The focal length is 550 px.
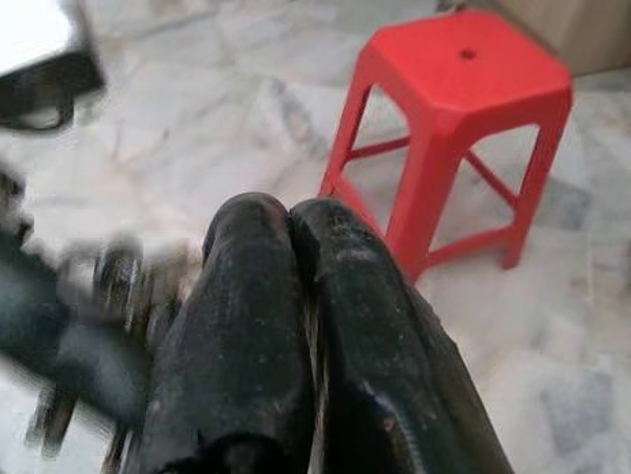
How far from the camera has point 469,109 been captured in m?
0.819

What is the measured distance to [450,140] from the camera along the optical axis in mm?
834

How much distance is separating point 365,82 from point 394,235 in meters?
0.272

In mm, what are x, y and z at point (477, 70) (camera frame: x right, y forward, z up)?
(256, 879, 265)

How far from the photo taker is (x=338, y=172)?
44.15 inches

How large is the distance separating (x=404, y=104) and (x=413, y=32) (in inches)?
6.66

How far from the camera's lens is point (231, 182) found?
1.274 metres

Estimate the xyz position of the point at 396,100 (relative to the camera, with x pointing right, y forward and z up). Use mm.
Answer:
(130, 884, 220)

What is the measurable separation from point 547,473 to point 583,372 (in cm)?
21.0

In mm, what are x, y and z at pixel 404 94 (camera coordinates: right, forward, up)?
(139, 855, 221)

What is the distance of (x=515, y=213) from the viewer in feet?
3.484

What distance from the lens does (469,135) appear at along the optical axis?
84.4 centimetres

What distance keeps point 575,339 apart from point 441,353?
111.1 centimetres

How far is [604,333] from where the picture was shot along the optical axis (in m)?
1.070

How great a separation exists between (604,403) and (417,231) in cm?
45.0

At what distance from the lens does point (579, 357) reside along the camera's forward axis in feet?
3.404

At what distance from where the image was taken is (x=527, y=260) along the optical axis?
46.15 inches
